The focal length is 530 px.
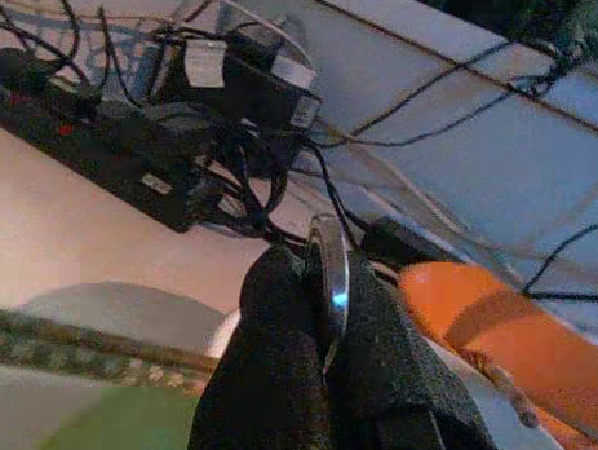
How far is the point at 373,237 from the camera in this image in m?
0.548

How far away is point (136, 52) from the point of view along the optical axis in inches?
24.43

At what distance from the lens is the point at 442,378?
6.6cm

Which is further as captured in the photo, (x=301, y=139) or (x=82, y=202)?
(x=301, y=139)

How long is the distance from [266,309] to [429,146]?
523 millimetres

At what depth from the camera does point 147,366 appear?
0.455 feet

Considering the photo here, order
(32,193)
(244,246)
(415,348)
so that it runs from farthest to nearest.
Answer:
(244,246)
(32,193)
(415,348)

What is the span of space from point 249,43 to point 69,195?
295 mm

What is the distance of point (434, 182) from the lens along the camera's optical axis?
56.6cm

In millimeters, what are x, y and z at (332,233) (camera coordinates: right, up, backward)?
(5, -1, -87)

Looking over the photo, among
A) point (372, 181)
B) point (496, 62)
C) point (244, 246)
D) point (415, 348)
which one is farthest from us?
point (372, 181)

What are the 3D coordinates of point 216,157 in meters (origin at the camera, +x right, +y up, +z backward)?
(-0.088, 0.071, -0.549)

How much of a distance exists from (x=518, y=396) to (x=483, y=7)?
0.493 metres

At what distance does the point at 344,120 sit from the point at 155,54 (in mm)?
245

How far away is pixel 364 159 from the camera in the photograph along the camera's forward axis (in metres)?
0.608

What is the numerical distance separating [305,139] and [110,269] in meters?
0.343

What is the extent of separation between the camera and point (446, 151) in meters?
0.558

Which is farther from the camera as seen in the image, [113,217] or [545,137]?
[545,137]

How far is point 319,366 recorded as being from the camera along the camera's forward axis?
0.067 metres

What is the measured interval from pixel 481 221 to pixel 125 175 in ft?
1.156

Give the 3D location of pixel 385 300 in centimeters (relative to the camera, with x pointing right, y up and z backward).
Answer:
(1.2, -1.1, -7.6)

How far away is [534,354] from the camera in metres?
0.408

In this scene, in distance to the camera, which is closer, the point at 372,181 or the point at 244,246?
the point at 244,246
